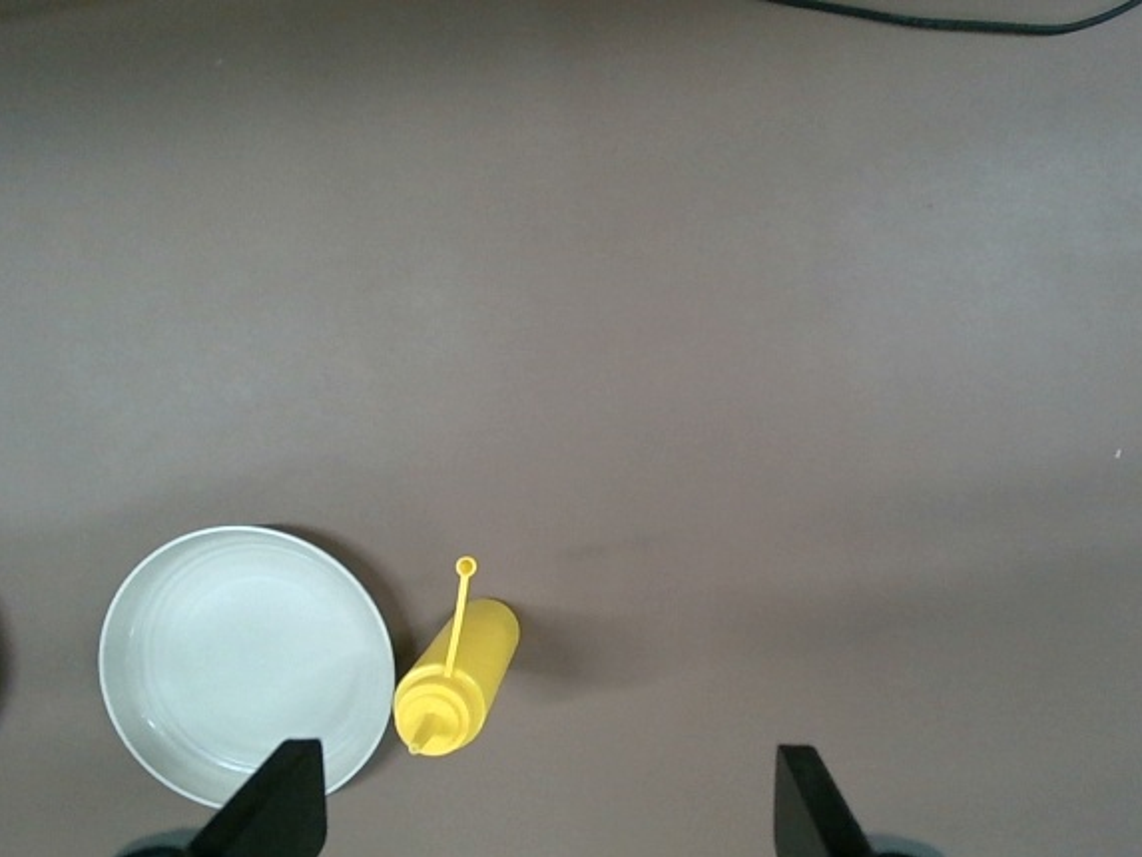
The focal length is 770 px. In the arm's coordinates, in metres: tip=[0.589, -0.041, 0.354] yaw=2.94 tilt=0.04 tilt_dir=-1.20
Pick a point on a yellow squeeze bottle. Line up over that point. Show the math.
Yellow squeeze bottle: at (453, 690)
Where the gripper would land: (598, 528)
Error right in the picture ≈ -0.069 m
Error up in the picture ≈ -0.059 m
Picture right, in the arm's axes = (cos(yaw), sin(yaw)) = (cos(2.94), sin(2.94)) = (-0.980, 0.200)
Picture up, in the arm's axes = (-sin(yaw), cos(yaw)) = (-0.200, -0.980)
Move = error right × picture right + error up × picture up = -0.069 × (-0.980, 0.200) + (-0.059) × (-0.200, -0.980) = (0.079, 0.044) m
Goal = tip + move = (0.589, -0.041) + (0.079, 0.044) = (0.668, 0.003) m
Distance to move = √(0.079² + 0.044²) = 0.090 m
Already lined up (within 0.02 m)? 0.090 ≥ 0.02, so no
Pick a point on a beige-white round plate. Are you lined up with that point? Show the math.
Beige-white round plate: at (246, 658)
Where the gripper would land: (598, 528)
Error right in the picture ≈ -0.244 m
Error up in the picture ≈ -0.088 m
Picture right, in the arm's axes = (cos(yaw), sin(yaw)) = (cos(2.94), sin(2.94)) = (-0.980, 0.200)
Picture up, in the arm's axes = (-sin(yaw), cos(yaw)) = (-0.200, -0.980)
Move = error right × picture right + error up × picture up = -0.244 × (-0.980, 0.200) + (-0.088) × (-0.200, -0.980) = (0.257, 0.037) m
Goal = tip + move = (0.589, -0.041) + (0.257, 0.037) = (0.846, -0.004) m
Distance to move = √(0.257² + 0.037²) = 0.260 m
Lined up (within 0.02 m)? 0.260 ≥ 0.02, so no
